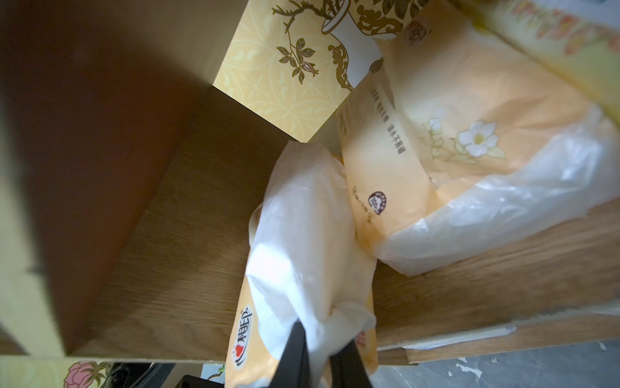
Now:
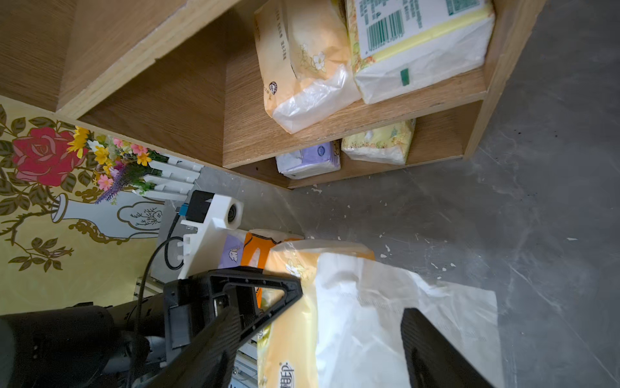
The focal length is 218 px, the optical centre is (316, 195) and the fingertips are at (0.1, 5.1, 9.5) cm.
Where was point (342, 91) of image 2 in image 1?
[583, 193]
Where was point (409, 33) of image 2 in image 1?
out of view
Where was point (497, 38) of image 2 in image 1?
out of view
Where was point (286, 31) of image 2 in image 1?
[395, 110]
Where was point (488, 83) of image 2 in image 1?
out of view
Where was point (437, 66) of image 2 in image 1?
out of view
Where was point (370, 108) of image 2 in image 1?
out of view
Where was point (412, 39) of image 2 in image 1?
out of view
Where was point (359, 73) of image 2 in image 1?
out of view
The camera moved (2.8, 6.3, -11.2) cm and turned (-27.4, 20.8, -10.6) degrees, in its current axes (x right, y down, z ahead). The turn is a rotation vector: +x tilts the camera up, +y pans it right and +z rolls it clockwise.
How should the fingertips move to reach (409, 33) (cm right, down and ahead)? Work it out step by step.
In image 1: out of view, so can't triangulate
Depth by eye ≈ 15.2 cm
Right of the camera ≈ 6.5 cm
Down from the camera ≈ -10.5 cm
From the fingertips = (right, down, depth) − fingertips = (6.5, -10.5, 15.2) − (0.1, 5.1, 9.5) = (6.4, -15.6, 5.7) cm
Between the fingers? no
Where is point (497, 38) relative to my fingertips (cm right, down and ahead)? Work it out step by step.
In image 1: out of view, so can't triangulate
Depth by eye ≈ 14.3 cm
Right of the camera ≈ 11.9 cm
Down from the camera ≈ -9.6 cm
From the fingertips = (right, down, depth) − fingertips = (11.9, -9.6, 14.3) − (0.1, 5.1, 9.5) = (11.8, -14.7, 4.8) cm
Between the fingers? no
